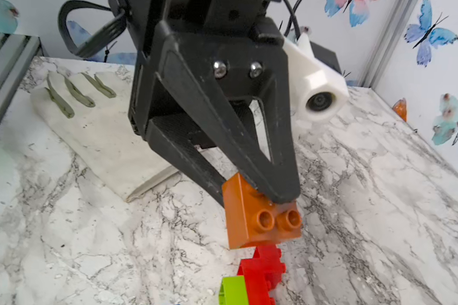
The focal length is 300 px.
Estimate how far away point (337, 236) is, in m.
0.37
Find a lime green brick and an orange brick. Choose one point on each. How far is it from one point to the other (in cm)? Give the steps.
Lime green brick: pixel (232, 290), depth: about 25.2 cm
Orange brick: pixel (262, 222), depth: about 12.9 cm
Difference in the image plane: about 7.2 cm
Depth difference = 25.2 - 12.9 = 12.3 cm
Straight-line distance = sqrt(difference in the image plane^2 + depth difference^2) = sqrt(7.2^2 + 12.3^2) = 14.3 cm
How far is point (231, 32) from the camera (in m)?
0.14
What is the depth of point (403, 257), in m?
0.37
